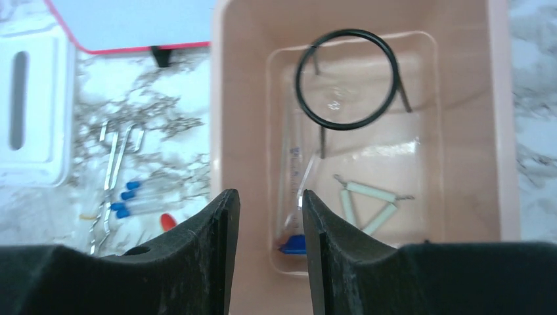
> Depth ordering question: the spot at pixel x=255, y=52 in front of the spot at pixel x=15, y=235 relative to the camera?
Yes
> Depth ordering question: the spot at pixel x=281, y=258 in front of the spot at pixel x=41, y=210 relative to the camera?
Yes
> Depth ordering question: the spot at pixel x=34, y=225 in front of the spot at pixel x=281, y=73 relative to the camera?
No
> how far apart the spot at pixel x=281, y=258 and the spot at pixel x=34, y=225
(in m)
0.449 m
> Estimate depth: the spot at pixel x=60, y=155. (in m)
0.455 m
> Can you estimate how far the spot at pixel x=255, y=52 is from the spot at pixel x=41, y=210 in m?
0.467 m
